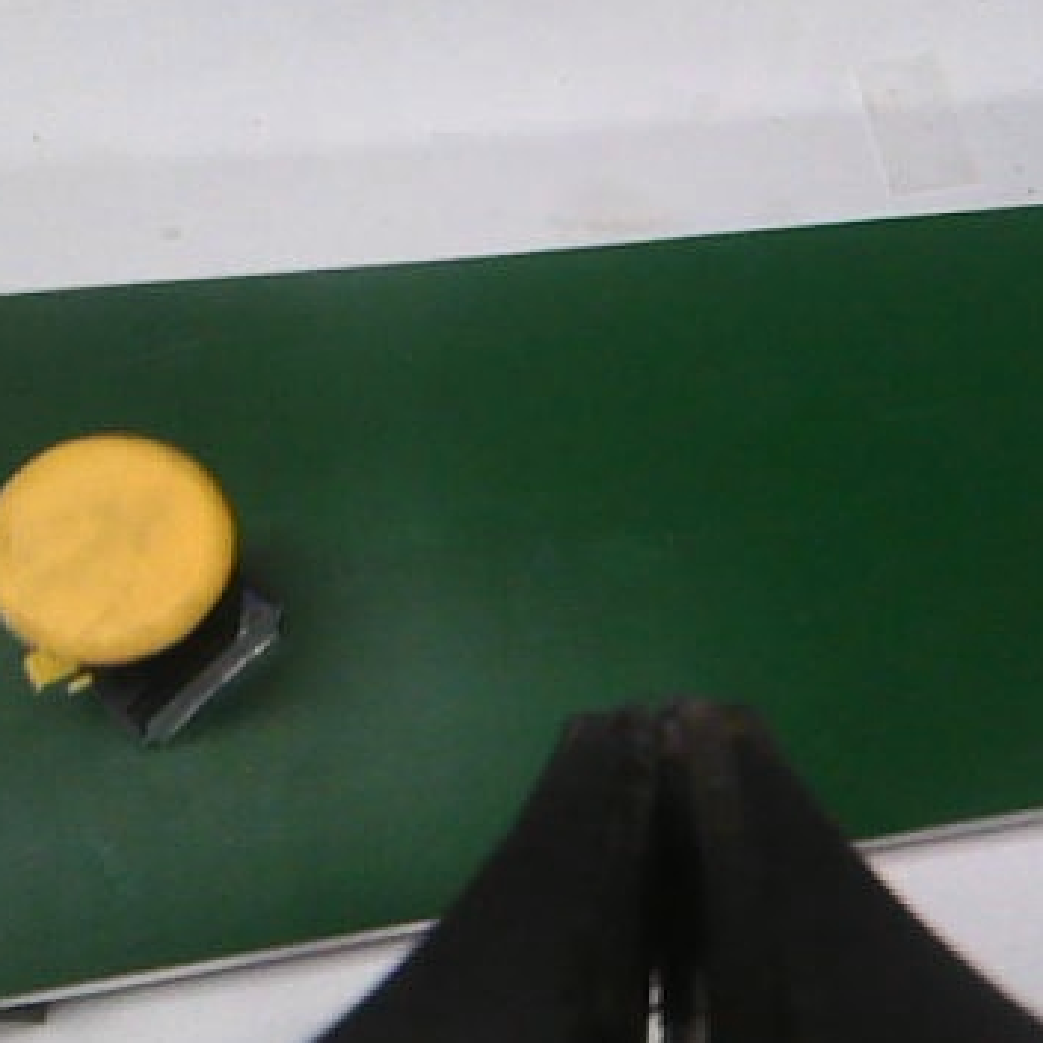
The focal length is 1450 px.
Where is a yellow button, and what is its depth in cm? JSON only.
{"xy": [105, 546], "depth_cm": 24.4}
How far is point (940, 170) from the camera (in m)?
0.448
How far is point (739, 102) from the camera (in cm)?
44.4
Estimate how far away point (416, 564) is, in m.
0.312
